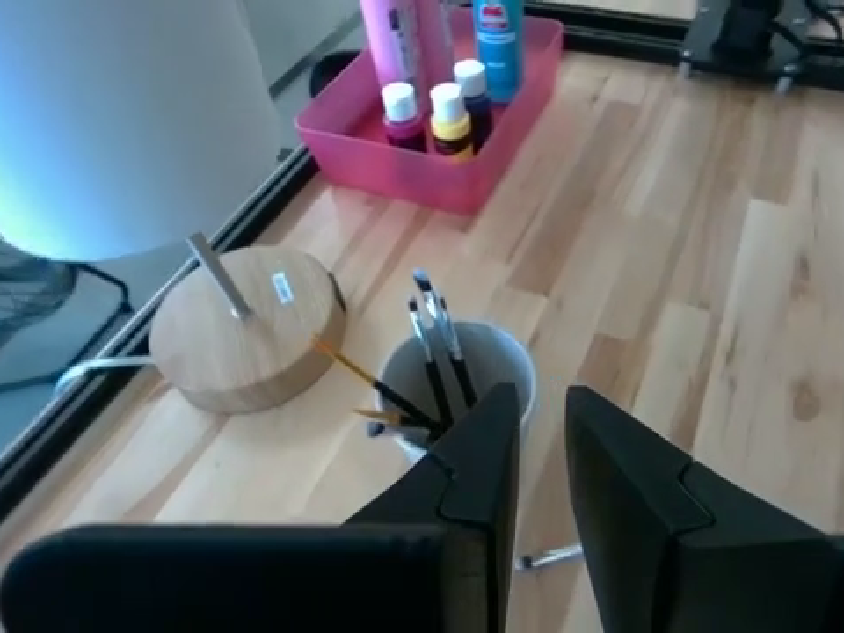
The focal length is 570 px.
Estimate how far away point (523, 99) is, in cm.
54.5
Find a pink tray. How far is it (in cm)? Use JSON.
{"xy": [368, 166], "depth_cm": 52.0}
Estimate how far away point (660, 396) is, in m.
0.401
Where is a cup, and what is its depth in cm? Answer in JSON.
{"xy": [496, 357], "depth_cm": 31.7}
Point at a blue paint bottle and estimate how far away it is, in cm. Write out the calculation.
Pixel: (500, 43)
Edges: (477, 51), (523, 51)
Apparent size = 523 - 477 = 46 px
Physical size ≈ 4.7 cm
Depth = focal length · physical size / apparent size = 570 · 4.7 / 46 = 58.2 cm
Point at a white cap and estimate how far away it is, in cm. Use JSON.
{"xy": [400, 95], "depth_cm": 47.6}
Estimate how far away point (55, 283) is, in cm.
147.2
